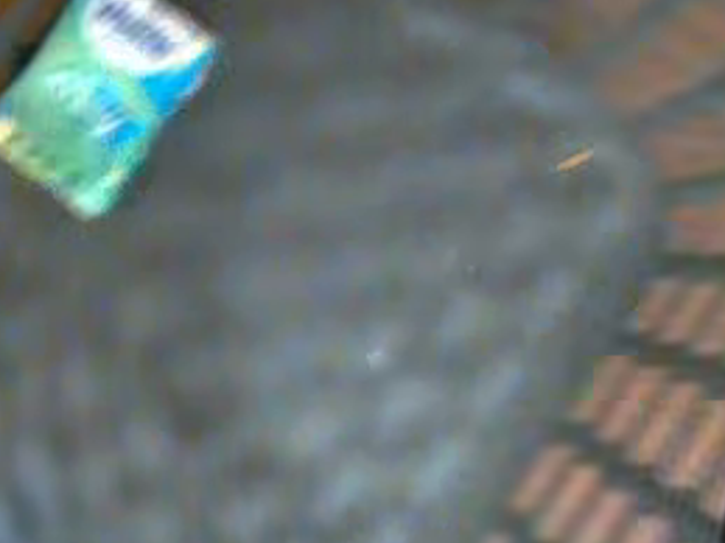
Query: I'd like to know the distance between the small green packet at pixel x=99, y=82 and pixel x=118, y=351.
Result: 0.099 m
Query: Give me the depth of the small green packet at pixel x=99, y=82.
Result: 0.296 m
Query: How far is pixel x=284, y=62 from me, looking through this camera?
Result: 0.331 m
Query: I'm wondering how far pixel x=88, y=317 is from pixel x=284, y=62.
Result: 0.119 m
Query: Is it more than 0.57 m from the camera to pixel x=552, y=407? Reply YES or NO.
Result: NO
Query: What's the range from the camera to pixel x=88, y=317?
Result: 0.330 m
